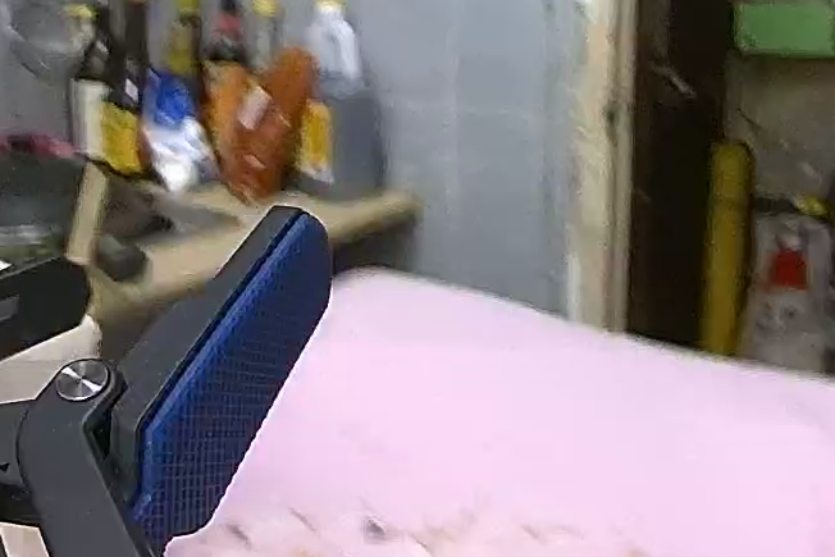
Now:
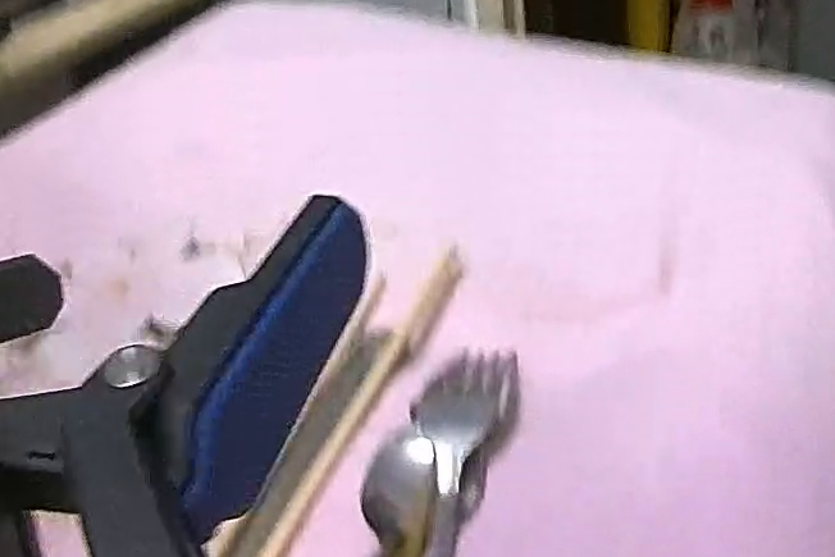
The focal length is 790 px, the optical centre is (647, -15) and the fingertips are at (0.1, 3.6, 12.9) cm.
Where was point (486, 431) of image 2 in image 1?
out of view
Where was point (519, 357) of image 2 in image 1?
out of view
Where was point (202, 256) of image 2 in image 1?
[387, 539]
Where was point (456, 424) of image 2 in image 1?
out of view
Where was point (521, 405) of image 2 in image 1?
out of view
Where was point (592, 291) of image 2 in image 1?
out of view
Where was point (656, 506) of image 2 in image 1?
out of view
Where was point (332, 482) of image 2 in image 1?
out of view
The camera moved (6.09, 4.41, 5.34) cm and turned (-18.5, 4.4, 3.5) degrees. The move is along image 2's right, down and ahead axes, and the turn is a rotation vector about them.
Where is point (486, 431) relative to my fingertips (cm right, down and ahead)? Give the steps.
Match in image 1: out of view, so can't triangulate
Depth ≈ 19.9 cm
Right of the camera ≈ -4.7 cm
Down from the camera ≈ 12.9 cm
From the fingertips = (right, down, depth) − fingertips = (-4.7, 12.9, 19.9) − (0.1, 3.6, 12.9) = (-4.8, 9.3, 7.0) cm
Between the fingers? no
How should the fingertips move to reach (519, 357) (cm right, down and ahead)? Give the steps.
Match in image 1: out of view, so can't triangulate
Depth ≈ 24.7 cm
Right of the camera ≈ -4.4 cm
Down from the camera ≈ 12.8 cm
From the fingertips = (right, down, depth) − fingertips = (-4.4, 12.8, 24.7) − (0.1, 3.6, 12.9) = (-4.5, 9.2, 11.8) cm
Between the fingers? no
